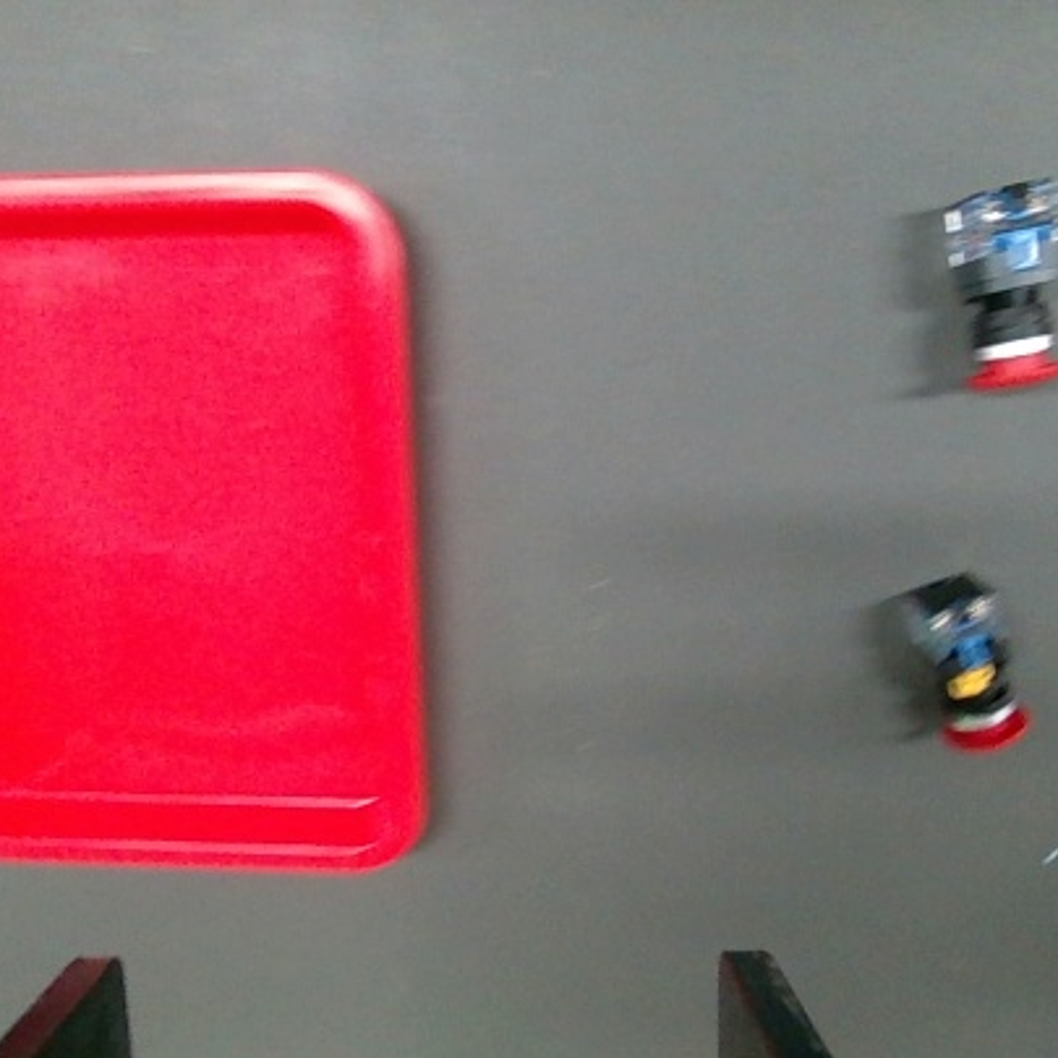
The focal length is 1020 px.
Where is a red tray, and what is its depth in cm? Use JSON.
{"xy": [113, 393], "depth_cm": 47.1}
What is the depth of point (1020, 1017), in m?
0.560
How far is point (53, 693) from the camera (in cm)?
53.0
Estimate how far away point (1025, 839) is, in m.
0.521
